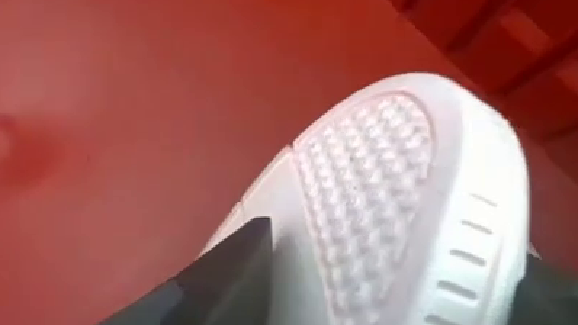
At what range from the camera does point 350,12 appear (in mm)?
228

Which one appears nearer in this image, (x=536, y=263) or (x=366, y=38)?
(x=536, y=263)

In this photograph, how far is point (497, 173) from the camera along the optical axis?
0.080 m

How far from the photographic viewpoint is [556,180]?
0.196m

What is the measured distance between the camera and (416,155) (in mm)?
86

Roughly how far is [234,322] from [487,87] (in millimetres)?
173

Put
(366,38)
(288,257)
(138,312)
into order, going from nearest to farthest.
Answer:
1. (138,312)
2. (288,257)
3. (366,38)

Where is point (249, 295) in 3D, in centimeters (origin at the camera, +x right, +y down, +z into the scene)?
(-0.7, 2.3, 8.2)

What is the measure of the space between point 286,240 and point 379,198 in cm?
2.3

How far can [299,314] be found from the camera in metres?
0.089

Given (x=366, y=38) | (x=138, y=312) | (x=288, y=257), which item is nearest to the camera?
(x=138, y=312)

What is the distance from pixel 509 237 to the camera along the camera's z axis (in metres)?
0.074

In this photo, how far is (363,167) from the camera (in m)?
0.094

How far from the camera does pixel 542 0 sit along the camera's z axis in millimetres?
147

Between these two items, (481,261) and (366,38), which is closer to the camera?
(481,261)

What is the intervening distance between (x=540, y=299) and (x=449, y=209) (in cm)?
1.9

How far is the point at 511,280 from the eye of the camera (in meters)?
0.074

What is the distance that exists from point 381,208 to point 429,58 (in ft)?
0.517

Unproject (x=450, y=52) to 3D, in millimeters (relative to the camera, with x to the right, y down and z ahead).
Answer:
(75, -50, 210)

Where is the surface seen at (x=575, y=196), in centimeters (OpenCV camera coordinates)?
(12.4, 1.5, 19.4)

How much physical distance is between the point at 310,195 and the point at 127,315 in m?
0.046

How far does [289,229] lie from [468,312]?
4.1 cm
